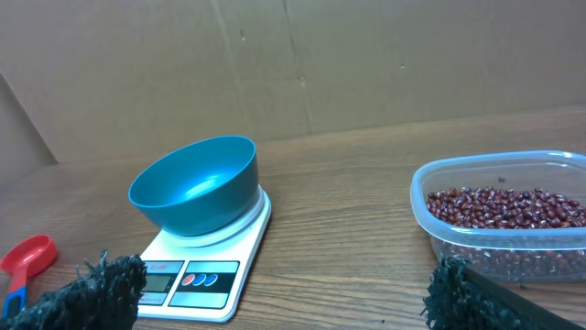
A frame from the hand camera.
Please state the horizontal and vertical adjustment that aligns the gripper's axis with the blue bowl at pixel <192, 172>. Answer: 6.1 inches to the left, 5.2 inches down.
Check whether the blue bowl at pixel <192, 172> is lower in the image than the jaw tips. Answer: No.
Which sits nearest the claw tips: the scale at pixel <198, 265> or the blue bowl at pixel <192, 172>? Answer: The scale.
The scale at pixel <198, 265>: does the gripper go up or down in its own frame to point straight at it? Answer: Down.
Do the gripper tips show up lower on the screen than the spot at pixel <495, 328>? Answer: No.
